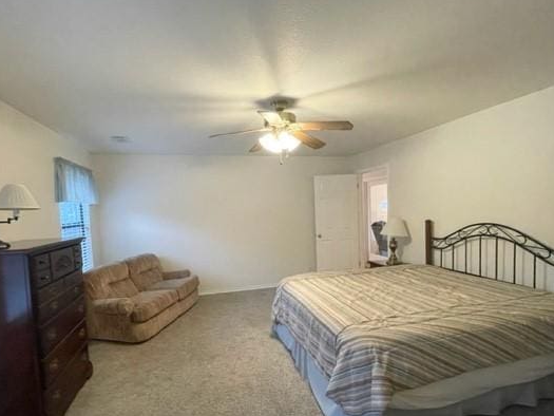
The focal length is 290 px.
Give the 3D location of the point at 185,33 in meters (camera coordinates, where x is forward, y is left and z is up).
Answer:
(1.56, 0.50, 0.94)

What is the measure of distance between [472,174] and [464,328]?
84.4 inches

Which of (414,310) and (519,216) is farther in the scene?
(519,216)

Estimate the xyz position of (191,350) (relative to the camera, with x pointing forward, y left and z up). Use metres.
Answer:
(2.95, 0.93, -1.54)

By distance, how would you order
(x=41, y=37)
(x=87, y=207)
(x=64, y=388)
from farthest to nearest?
1. (x=87, y=207)
2. (x=64, y=388)
3. (x=41, y=37)

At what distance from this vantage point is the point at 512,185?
300 cm

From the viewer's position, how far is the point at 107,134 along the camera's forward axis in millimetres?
3427

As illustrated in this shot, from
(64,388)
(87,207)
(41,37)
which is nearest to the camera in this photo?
(41,37)

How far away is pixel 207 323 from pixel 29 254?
95.0 inches

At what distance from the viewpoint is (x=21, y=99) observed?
231 cm

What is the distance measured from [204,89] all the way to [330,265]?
3999 mm

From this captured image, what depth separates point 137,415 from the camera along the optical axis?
6.49 feet

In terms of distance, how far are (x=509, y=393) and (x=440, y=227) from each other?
212 centimetres

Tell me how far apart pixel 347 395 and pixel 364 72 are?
2.15m

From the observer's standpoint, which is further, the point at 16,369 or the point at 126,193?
the point at 126,193

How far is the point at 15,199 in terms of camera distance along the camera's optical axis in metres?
1.77

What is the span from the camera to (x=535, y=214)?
2.82 meters

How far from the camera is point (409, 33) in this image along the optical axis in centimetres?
171

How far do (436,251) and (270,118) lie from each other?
293cm

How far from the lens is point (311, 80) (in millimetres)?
2233

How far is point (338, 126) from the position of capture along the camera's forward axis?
2542 millimetres

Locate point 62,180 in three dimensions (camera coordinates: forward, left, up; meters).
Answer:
(3.14, 2.46, 0.32)

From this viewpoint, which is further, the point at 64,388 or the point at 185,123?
the point at 185,123
